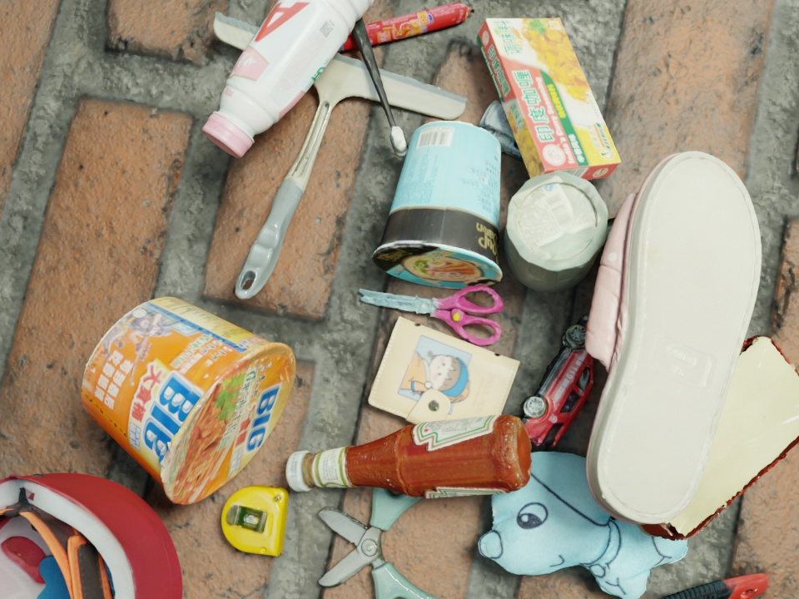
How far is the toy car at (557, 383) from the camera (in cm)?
64.3
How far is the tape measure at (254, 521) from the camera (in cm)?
66.4
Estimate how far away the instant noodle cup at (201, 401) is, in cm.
62.9
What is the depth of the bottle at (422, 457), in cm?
62.6
